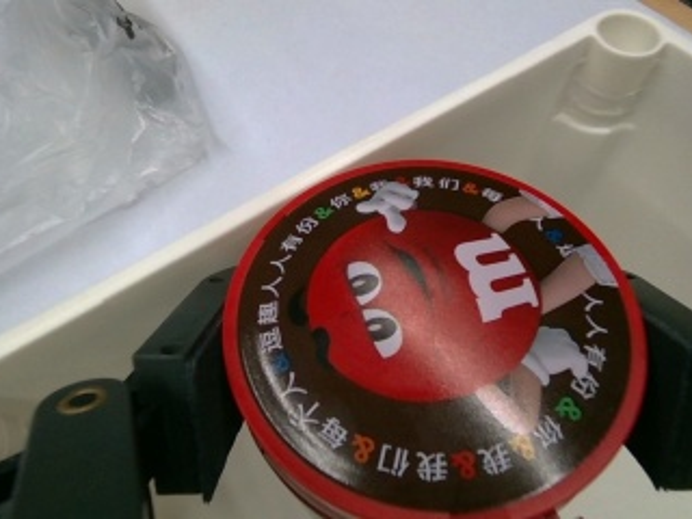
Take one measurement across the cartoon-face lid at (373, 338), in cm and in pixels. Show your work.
True size ≈ 5.5 cm
Edge pixels: (223, 338), (641, 338)
Apparent size = 641 − 223 = 418 px
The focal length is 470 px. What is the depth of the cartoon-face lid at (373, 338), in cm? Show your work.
Distance from the camera = focal length × true size ÷ apparent size = 470 × 5.5 ÷ 418 = 6.2 cm
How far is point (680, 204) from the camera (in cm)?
13.6
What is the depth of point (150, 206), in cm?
19.5
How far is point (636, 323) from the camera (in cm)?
6.2
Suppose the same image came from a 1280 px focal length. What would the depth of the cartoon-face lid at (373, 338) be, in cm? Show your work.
Distance from the camera = focal length × true size ÷ apparent size = 1280 × 5.5 ÷ 418 = 16.8 cm
